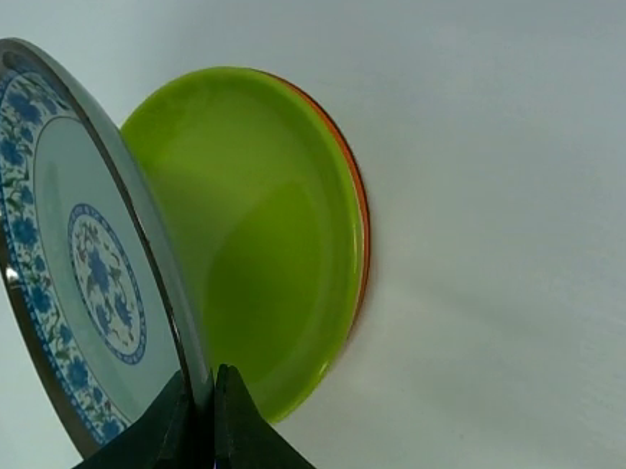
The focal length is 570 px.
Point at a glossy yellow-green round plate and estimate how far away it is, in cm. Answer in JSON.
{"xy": [243, 161], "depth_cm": 23.7}
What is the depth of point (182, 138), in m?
0.25
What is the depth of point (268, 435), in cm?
9.7
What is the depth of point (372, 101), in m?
0.22
